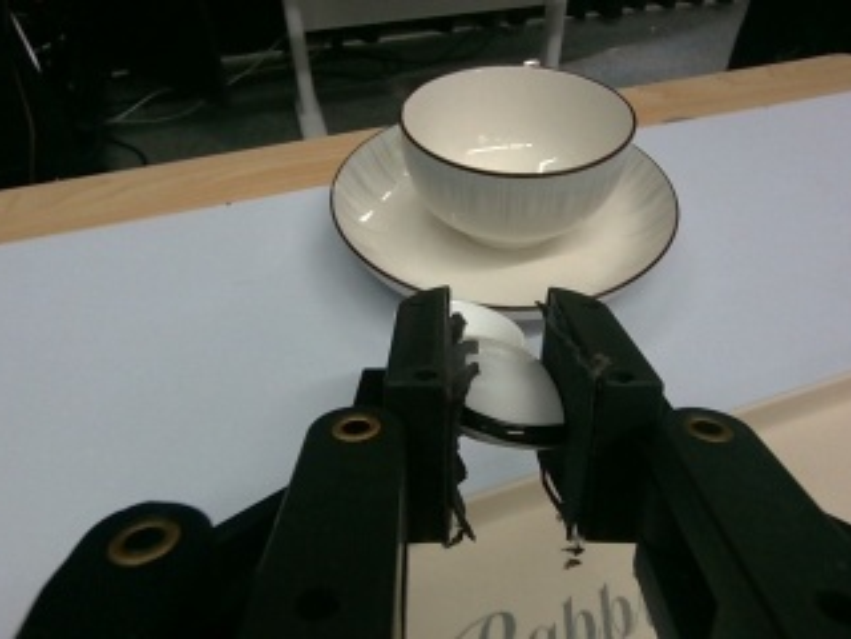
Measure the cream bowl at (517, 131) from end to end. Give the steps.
Actual size ≈ 9.9 cm
Edges: (405, 157), (626, 157)
Apparent size = 626 - 405 = 221 px
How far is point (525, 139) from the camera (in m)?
0.326
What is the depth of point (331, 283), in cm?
30.3
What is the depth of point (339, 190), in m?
0.307
